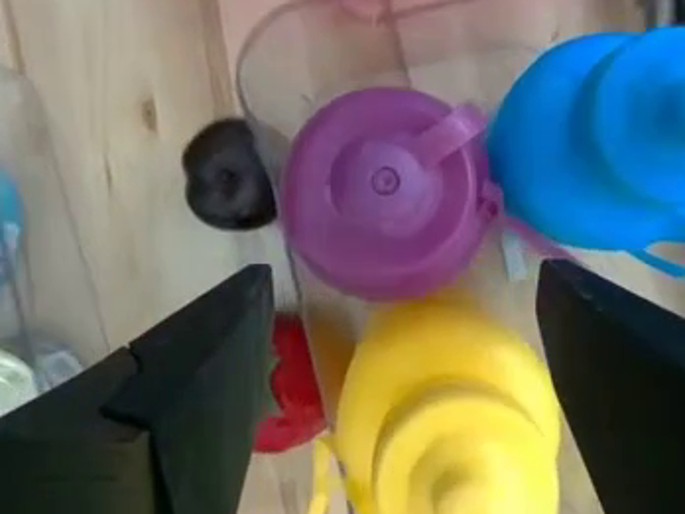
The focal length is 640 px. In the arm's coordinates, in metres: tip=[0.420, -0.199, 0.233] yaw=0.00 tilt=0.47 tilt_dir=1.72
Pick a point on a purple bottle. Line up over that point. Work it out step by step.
Purple bottle: pixel (386, 193)
Going straight down, the gripper lands at: (417, 284)
Error right in the picture ≈ -0.007 m
Error up in the picture ≈ 0.023 m
Picture right, in the arm's axes = (cos(yaw), sin(yaw)) = (cos(0.00), sin(0.00)) = (1.000, 0.000)
Picture up, in the arm's axes = (-sin(yaw), cos(yaw)) = (0.000, 1.000)
Move = error right * picture right + error up * picture up = -0.007 * (1.000, 0.000) + 0.023 * (0.000, 1.000) = (-0.007, 0.023) m
New position = tip + move = (0.420, -0.199) + (-0.007, 0.023) = (0.413, -0.176) m
Distance to move = sqrt((-0.007)^2 + 0.023^2) = 0.024 m
Lined up before the move (within 0.02 m)? 0.024 >= 0.02, so no
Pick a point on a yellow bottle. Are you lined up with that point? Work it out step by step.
Yellow bottle: pixel (445, 410)
Going straight down, the gripper lands at: (417, 284)
Error right in the picture ≈ 0.007 m
Error up in the picture ≈ -0.031 m
Picture right, in the arm's axes = (cos(yaw), sin(yaw)) = (cos(0.00), sin(0.00)) = (1.000, 0.000)
Picture up, in the arm's axes = (-sin(yaw), cos(yaw)) = (0.000, 1.000)
Move = error right * picture right + error up * picture up = 0.007 * (1.000, 0.000) + (-0.031) * (0.000, 1.000) = (0.007, -0.031) m
New position = tip + move = (0.420, -0.199) + (0.007, -0.031) = (0.427, -0.230) m
Distance to move = sqrt(0.007^2 + (-0.031)^2) = 0.032 m
Lined up (within 0.02 m)? 0.032 >= 0.02, so no
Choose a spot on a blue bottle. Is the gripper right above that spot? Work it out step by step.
Blue bottle: pixel (628, 134)
Going straight down, the gripper lands at: (417, 284)
Error right in the picture ≈ 0.054 m
Error up in the picture ≈ 0.038 m
Picture right, in the arm's axes = (cos(yaw), sin(yaw)) = (cos(0.00), sin(0.00)) = (1.000, 0.000)
Picture up, in the arm's axes = (-sin(yaw), cos(yaw)) = (0.000, 1.000)
Move = error right * picture right + error up * picture up = 0.054 * (1.000, 0.000) + 0.038 * (0.000, 1.000) = (0.054, 0.038) m
New position = tip + move = (0.420, -0.199) + (0.054, 0.038) = (0.474, -0.161) m
Distance to move = sqrt(0.054^2 + 0.038^2) = 0.066 m
Lined up (within 0.02 m)? 0.066 >= 0.02, so no
